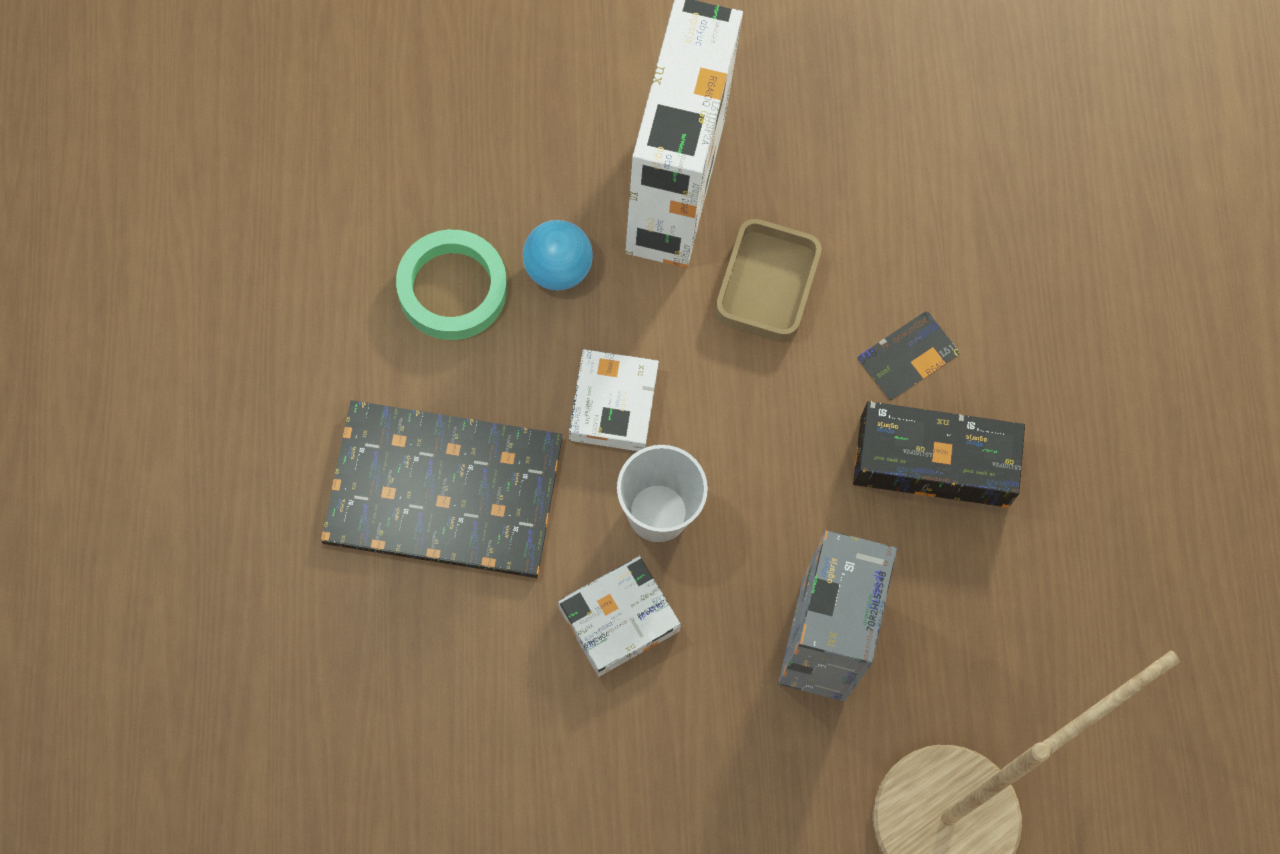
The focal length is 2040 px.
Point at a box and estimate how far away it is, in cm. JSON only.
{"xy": [619, 616], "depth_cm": 184.7}
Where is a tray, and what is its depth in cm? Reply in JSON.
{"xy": [768, 280], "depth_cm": 198.2}
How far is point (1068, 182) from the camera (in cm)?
203.0
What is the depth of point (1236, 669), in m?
1.881
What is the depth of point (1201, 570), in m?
1.910
